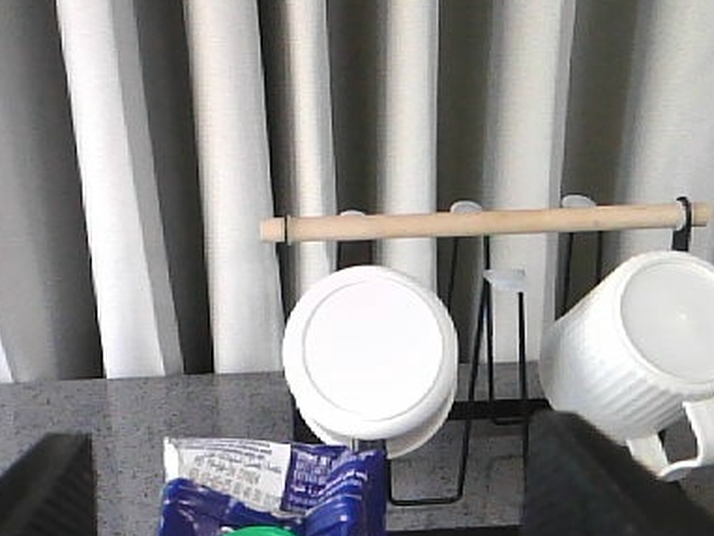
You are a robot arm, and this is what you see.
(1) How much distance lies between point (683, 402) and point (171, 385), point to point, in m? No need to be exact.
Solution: Approx. 0.38 meters.
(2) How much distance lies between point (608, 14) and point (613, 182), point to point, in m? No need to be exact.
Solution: Approx. 0.13 meters.
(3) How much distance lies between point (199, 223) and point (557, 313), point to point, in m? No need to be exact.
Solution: Approx. 0.27 meters.
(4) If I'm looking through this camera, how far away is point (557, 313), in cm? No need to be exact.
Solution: Approx. 69 centimeters.
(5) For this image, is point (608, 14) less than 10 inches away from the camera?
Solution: No.
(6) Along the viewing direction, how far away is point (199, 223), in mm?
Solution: Approx. 665 millimeters.
